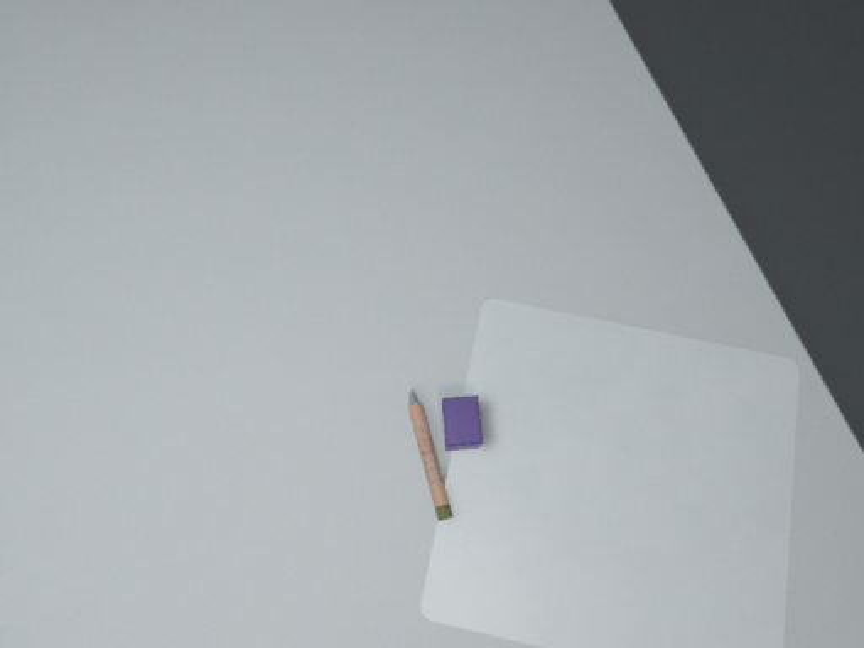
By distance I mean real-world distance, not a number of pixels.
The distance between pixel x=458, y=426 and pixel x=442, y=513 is 3 inches.
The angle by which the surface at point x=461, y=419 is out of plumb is 90 degrees.
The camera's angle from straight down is 16 degrees.
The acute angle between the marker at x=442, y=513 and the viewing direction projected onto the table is 14 degrees.
